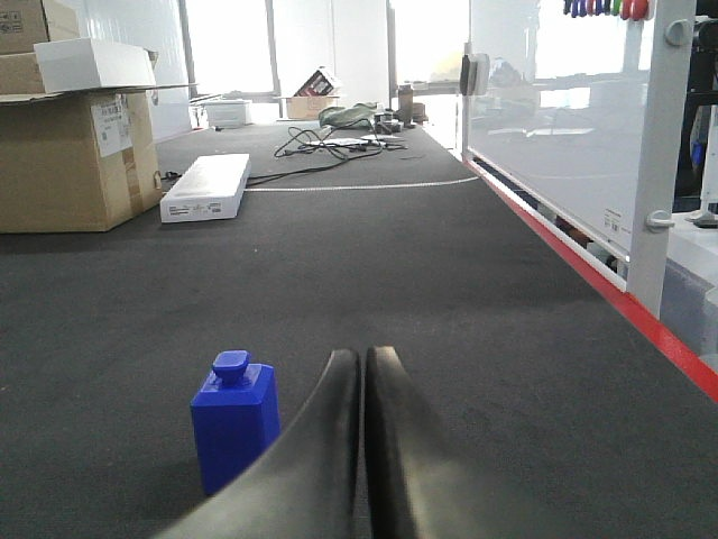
Give the depth of the white panel near x=560, y=145 relative to the camera. Give it in inches. Use a full sentence.
Measured from the camera, the white panel near x=560, y=145 is 36.4 inches away.
